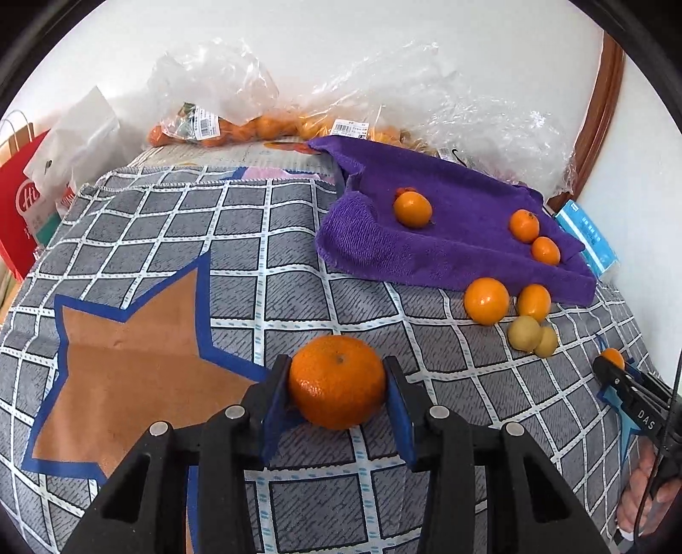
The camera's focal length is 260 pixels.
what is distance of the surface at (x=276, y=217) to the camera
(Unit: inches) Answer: 7.7 inches
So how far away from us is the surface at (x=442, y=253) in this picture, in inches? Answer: 6.2 inches
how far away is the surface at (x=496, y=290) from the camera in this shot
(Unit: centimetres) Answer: 15.3 centimetres
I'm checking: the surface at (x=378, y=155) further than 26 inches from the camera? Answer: no
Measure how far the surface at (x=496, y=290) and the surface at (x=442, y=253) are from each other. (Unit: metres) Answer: 0.046 metres
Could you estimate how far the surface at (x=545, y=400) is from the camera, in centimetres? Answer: 12.9 centimetres
